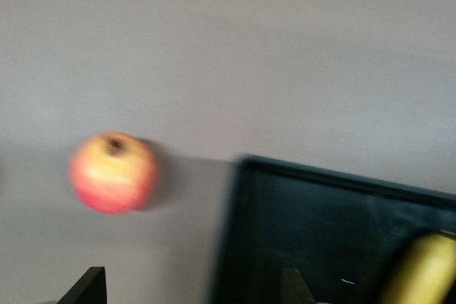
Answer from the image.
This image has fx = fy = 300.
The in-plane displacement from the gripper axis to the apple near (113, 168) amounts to 8cm to the left and 6cm up.
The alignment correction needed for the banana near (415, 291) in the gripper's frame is 21cm to the right and 7cm down.
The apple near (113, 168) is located 14cm from the end effector's fingertips.
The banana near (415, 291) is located 26cm from the end effector's fingertips.
